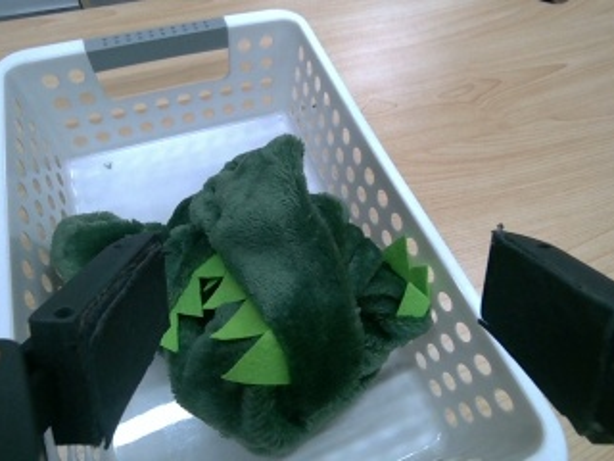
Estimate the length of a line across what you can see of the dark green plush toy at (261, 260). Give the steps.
Actual size ≈ 8.9 cm
Endpoints: (165, 350), (331, 196)
Apparent size = √((331 − 165)² + (350 − 196)²) = 226 px
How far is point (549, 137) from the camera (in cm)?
31.2
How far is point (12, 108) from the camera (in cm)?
20.8
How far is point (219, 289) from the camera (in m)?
0.15
